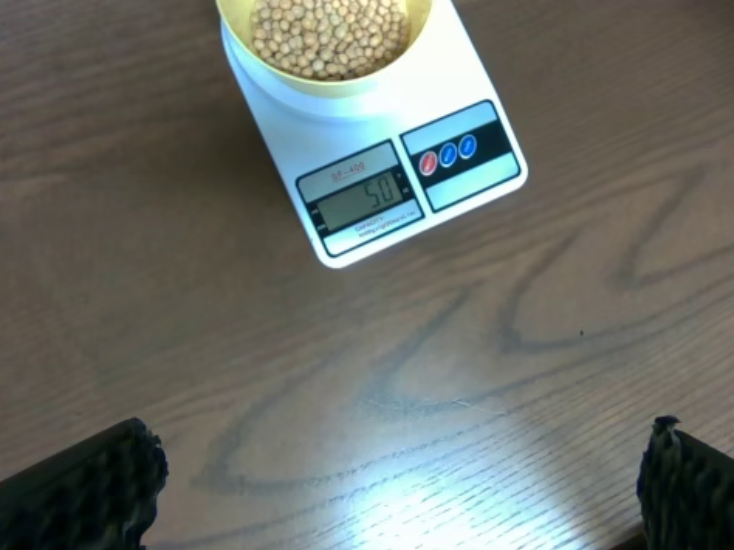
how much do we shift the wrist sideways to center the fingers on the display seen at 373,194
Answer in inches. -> 0.8 in to the left.
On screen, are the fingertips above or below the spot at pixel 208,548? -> Above.
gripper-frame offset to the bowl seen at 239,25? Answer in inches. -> 3.5 in to the left / 3.0 in up / 9.0 in forward.
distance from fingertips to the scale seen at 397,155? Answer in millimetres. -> 255 mm.
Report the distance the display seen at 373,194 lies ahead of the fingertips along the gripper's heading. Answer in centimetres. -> 24.2 cm.
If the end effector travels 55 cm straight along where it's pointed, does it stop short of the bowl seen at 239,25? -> No.
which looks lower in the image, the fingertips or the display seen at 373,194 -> The fingertips.
